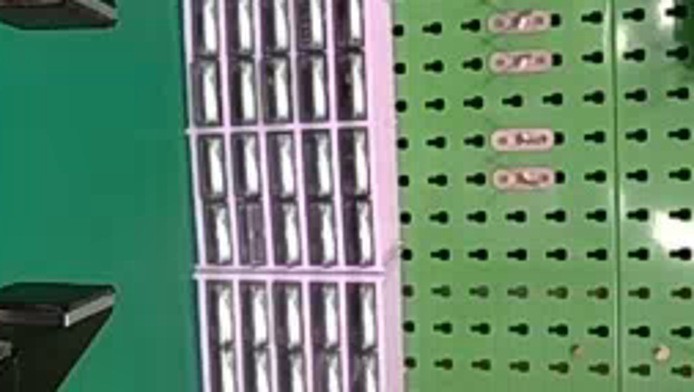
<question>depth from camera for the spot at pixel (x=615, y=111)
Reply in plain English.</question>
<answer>It's roughly 28.4 inches from the lens.</answer>
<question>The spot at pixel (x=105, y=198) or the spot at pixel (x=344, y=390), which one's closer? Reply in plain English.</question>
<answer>The closer one is the spot at pixel (x=105, y=198).</answer>
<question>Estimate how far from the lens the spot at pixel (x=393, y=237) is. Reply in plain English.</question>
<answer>It's roughly 29.8 inches from the lens.</answer>
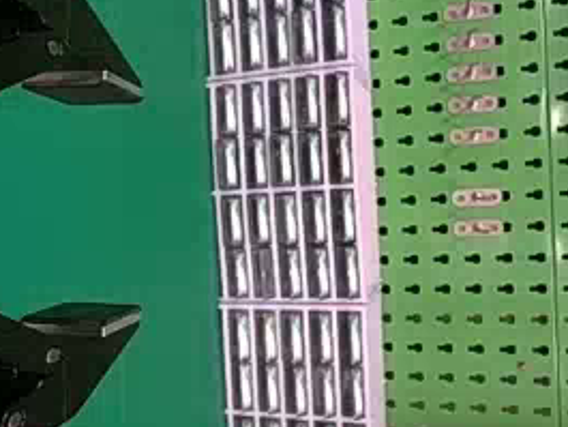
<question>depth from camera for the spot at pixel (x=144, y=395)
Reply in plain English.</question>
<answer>It's roughly 21.9 inches from the lens.</answer>
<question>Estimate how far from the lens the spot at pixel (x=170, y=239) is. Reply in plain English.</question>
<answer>It's roughly 24.1 inches from the lens.</answer>
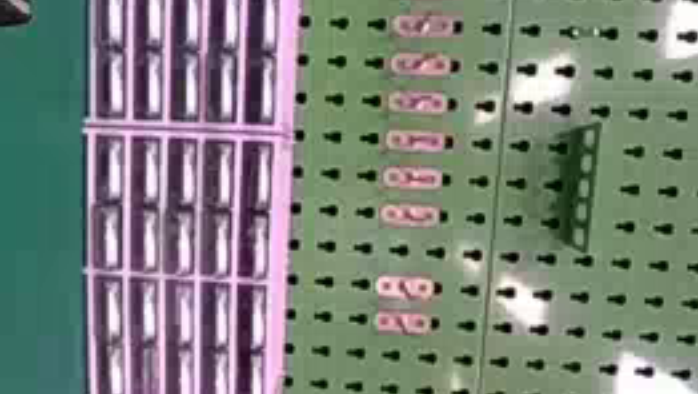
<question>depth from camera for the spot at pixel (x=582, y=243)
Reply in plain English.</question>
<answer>It's roughly 29.2 inches from the lens.</answer>
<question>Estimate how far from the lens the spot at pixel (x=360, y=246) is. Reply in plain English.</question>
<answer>It's roughly 31.9 inches from the lens.</answer>
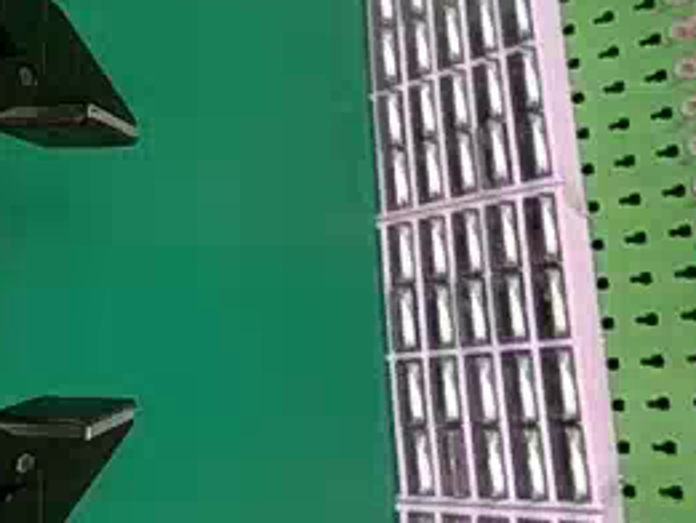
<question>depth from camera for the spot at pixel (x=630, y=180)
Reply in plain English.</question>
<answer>It's roughly 27.5 inches from the lens.</answer>
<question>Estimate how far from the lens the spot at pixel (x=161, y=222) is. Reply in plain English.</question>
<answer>It's roughly 17.0 inches from the lens.</answer>
